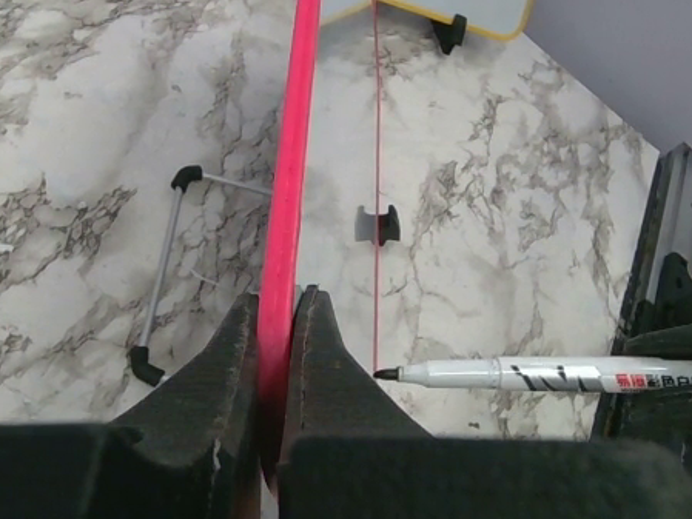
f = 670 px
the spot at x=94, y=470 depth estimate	3 cm
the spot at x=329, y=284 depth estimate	48 cm
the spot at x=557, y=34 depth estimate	84 cm
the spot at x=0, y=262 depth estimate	36 cm
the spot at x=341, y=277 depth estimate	49 cm
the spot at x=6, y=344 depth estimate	35 cm
